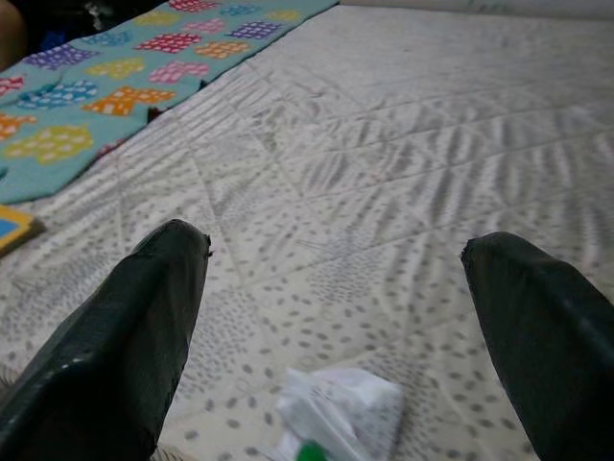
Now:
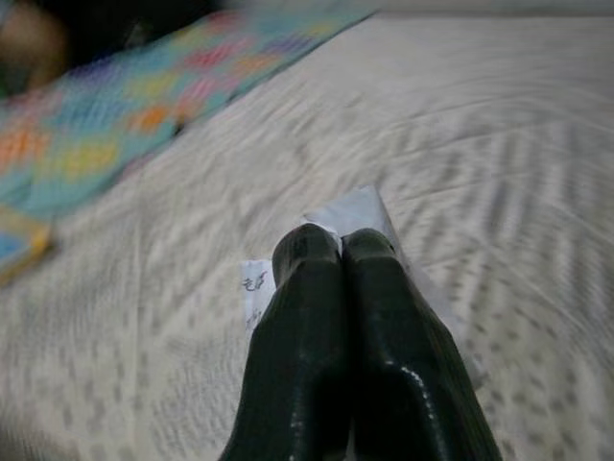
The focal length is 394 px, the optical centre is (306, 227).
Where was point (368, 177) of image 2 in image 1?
[332, 165]
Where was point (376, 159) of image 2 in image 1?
[339, 149]
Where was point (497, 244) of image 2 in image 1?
[438, 226]
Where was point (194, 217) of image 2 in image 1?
[172, 200]
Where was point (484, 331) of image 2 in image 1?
[422, 297]
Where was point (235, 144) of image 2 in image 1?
[207, 131]
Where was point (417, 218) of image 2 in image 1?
[373, 204]
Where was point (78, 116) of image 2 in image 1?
[43, 96]
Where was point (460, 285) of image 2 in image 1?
[406, 261]
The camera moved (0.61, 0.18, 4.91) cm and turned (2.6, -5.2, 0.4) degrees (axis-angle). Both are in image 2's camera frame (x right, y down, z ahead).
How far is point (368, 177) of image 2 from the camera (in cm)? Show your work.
In image 1: (332, 165)
Lens distortion: small
Corrected for the turn = (332, 165) rotated by (-2.6, 5.2, -0.4) degrees = (368, 182)
Disparity in y = 182 - 177 = 5 px, too small to triangulate
Estimated depth ≈ 45.5 cm
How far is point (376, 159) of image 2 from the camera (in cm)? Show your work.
In image 1: (339, 149)
Lens distortion: small
Corrected for the turn = (339, 149) rotated by (-2.6, 5.2, -0.4) degrees = (374, 166)
Disparity in y = 166 - 159 = 7 px, too small to triangulate
Estimated depth ≈ 48.8 cm
